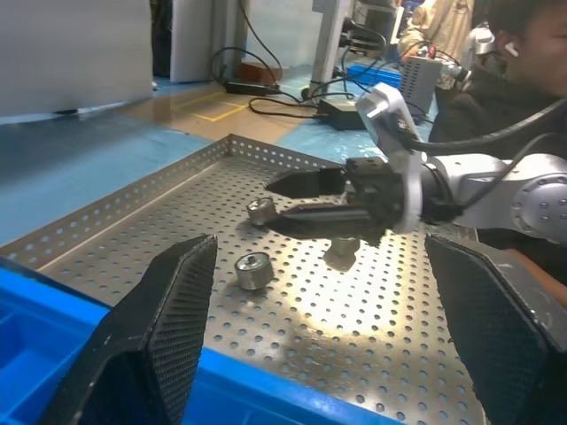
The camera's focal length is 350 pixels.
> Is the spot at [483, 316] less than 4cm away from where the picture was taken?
No.
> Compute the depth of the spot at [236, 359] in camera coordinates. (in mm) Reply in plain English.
In camera coordinates, the spot at [236, 359] has a depth of 268mm.
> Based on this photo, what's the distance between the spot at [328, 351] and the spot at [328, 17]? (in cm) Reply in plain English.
The distance of the spot at [328, 351] from the spot at [328, 17] is about 92.2cm.
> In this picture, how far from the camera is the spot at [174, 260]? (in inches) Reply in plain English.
The estimated depth of the spot at [174, 260] from the camera is 3.2in.
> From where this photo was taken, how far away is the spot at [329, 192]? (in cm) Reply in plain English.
The range from the camera to the spot at [329, 192] is 33.7cm.
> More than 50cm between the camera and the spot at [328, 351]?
No.
